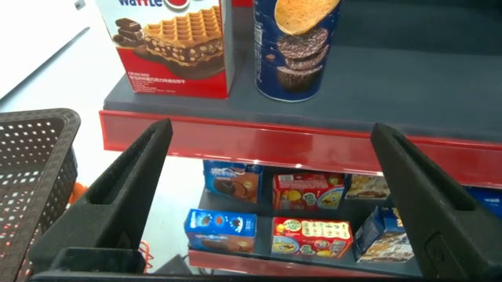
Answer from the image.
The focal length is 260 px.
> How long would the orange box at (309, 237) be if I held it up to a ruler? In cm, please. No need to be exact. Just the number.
14
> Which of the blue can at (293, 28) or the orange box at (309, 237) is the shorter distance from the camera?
blue can
